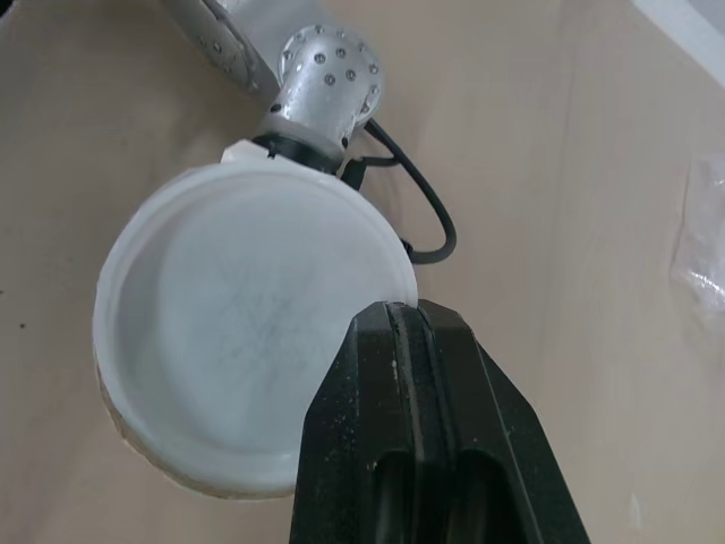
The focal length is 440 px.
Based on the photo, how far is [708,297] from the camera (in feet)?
1.39

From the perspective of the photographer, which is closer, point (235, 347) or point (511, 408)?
point (511, 408)

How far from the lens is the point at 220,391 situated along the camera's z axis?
0.325 feet

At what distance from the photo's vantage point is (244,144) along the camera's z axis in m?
0.18

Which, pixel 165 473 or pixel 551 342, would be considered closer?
pixel 165 473

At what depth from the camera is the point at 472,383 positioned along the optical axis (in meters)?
0.06

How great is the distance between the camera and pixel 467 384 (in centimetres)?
6.3

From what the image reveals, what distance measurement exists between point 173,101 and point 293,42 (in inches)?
3.23

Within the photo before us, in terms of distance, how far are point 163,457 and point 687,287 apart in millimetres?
479

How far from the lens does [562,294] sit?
347mm

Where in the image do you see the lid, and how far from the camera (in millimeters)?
(255, 329), 105 millimeters

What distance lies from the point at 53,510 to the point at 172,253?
0.529 feet

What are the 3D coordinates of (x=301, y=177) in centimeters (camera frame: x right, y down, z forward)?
(-1.4, -2.2, 10.1)

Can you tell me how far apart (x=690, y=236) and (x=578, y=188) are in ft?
0.49

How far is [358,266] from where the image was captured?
0.10 m

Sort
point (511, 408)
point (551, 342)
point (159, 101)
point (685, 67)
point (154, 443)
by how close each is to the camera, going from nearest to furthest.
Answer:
1. point (511, 408)
2. point (154, 443)
3. point (159, 101)
4. point (551, 342)
5. point (685, 67)

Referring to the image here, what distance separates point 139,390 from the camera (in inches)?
3.53

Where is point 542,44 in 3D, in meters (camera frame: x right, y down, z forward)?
(0.166, -0.217, 0.417)
